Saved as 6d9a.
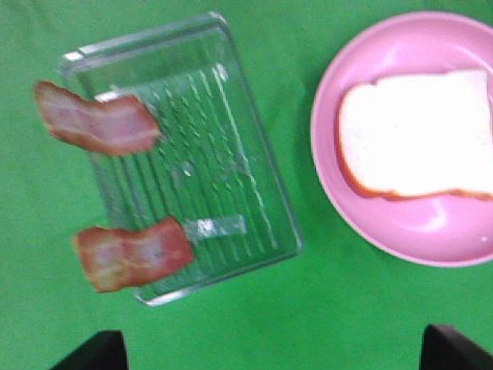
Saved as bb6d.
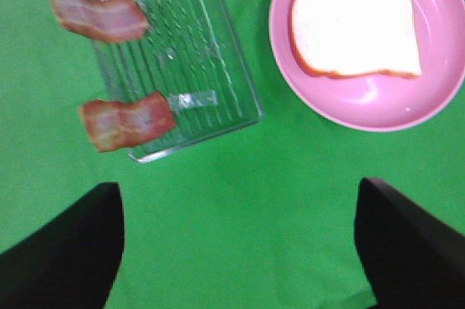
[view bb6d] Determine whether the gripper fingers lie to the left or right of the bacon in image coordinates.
Right.
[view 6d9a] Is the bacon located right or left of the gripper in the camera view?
Left.
